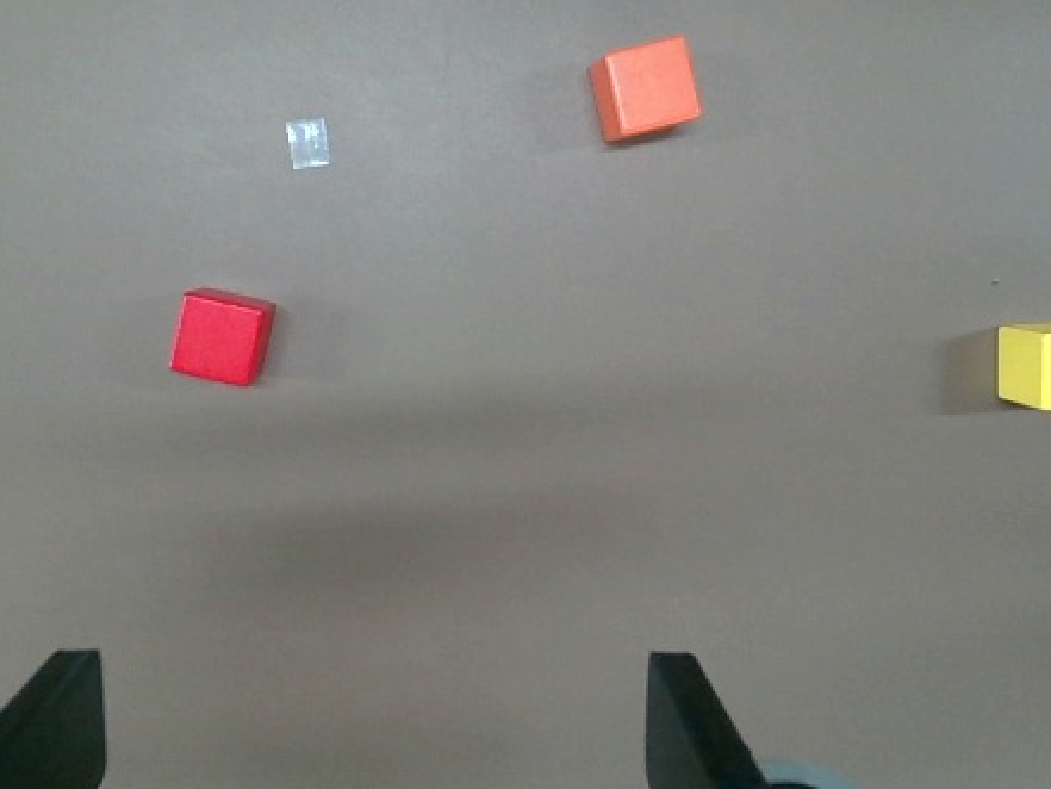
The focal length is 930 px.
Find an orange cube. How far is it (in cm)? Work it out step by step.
Position in the image: (647, 91)
Edges: (634, 47), (655, 132)
Size in pixels = sqrt((655 - 634)^2 + (132 - 47)^2) = 88 px
Actual size ≈ 5.1 cm
Distance = focal length * actual size / size in pixels = 930 * 5.1 / 88 = 53.9 cm
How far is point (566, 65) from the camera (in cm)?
59.0
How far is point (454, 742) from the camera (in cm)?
63.4
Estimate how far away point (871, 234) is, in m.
0.61
